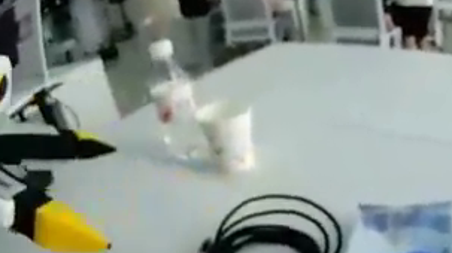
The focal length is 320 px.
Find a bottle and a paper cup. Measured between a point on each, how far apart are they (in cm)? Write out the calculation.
Bottle: at (169, 87), depth ≈ 41.5 cm
Paper cup: at (226, 121), depth ≈ 37.2 cm
Offset in the image plane ≈ 9.4 cm
Depth offset = 41.5 - 37.2 = 4.3 cm
Total distance = √(offset in the image plane² + depth offset²) = √(9.4² + 4.3²) = 10.3 cm
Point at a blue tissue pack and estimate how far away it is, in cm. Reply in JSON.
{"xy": [391, 237], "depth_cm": 25.4}
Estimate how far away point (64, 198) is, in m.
0.445
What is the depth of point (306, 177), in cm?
37.4
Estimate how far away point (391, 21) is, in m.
2.003
